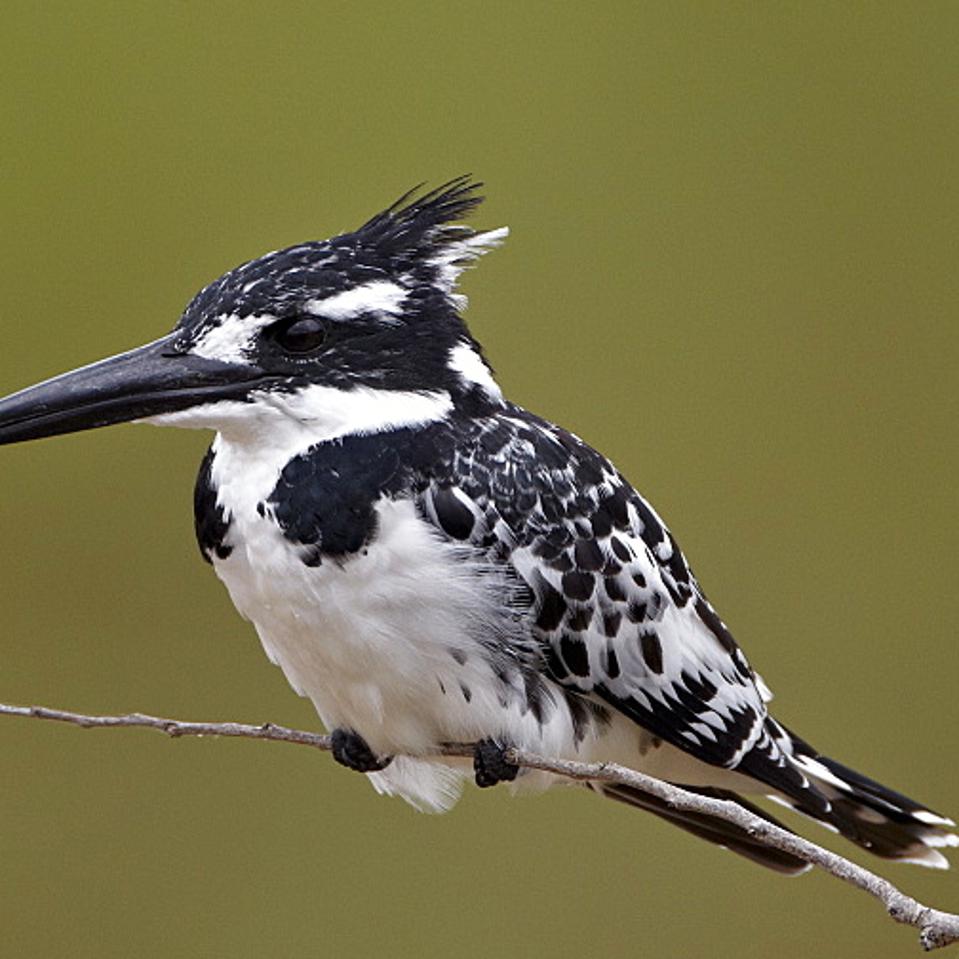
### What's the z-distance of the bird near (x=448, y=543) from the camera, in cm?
It's roughly 51.5cm from the lens.

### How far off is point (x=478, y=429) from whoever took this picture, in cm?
I'd say 53.0cm.

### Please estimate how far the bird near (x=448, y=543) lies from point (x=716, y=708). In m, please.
About 0.079m apart.

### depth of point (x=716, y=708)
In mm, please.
The depth is 552mm.

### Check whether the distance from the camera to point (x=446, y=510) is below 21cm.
no

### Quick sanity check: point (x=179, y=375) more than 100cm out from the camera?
no

